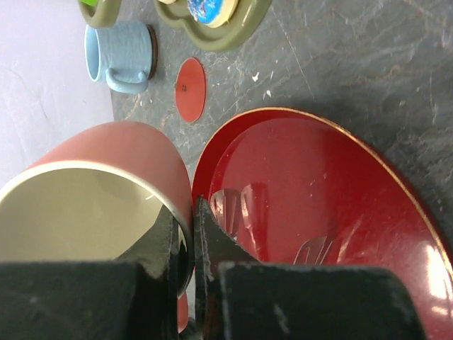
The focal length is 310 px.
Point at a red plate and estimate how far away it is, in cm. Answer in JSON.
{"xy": [332, 213], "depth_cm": 25.3}
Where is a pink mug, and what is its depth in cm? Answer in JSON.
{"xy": [120, 151], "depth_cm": 11.7}
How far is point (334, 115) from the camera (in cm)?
24.3
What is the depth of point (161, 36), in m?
0.473
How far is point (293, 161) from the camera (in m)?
0.282
